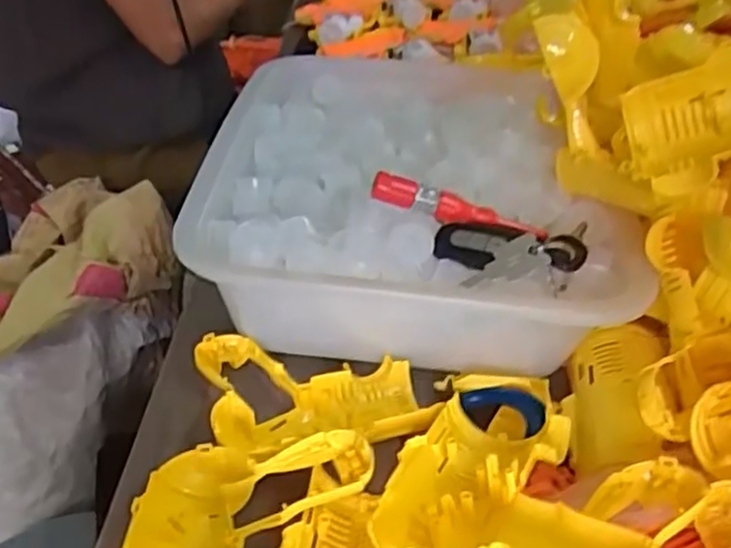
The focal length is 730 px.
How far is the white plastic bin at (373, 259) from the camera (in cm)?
58.6
